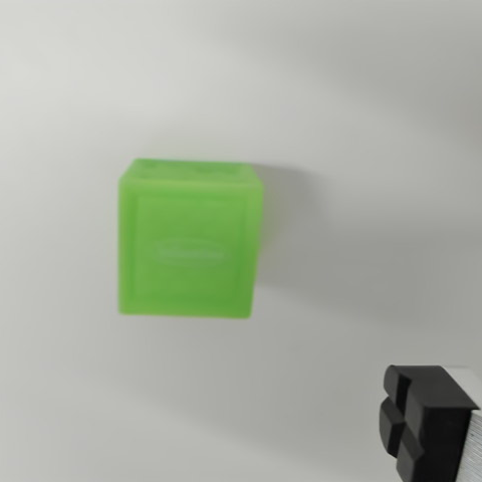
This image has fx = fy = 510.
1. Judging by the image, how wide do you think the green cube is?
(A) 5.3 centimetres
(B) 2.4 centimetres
(A)
